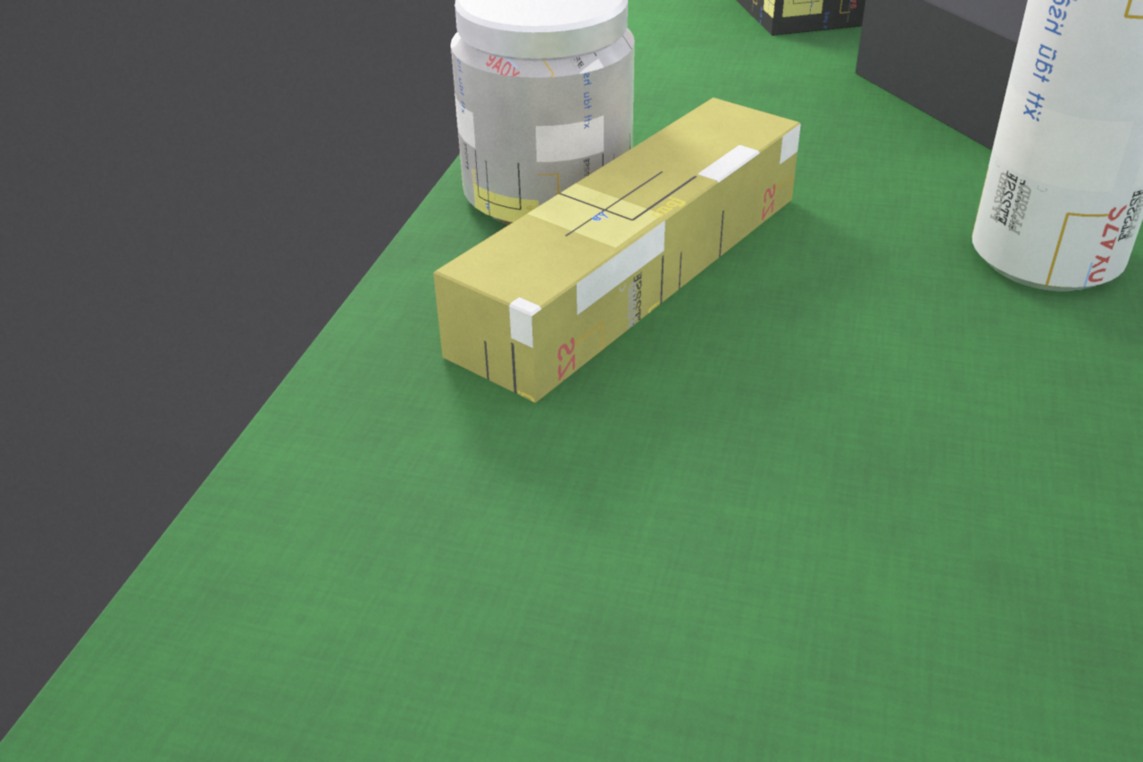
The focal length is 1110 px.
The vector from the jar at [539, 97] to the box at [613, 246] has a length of 87 millimetres.
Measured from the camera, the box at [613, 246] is 424 millimetres away.
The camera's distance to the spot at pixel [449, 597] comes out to 341 millimetres.
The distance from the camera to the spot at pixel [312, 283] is 2221 millimetres.
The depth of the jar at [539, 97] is 469 millimetres.
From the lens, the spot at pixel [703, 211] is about 464 millimetres away.
